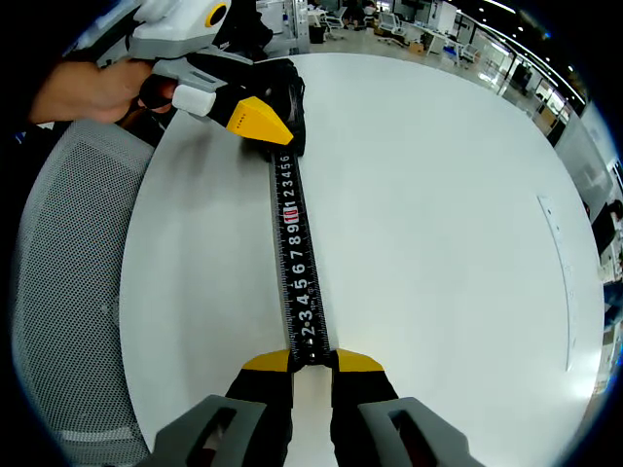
the blade, width
I need it in cm. Just the number.
Answer:
2.1
Tell me the distance from the camera to the blade. I need it in cm. Just the number.
Answer:
12.3
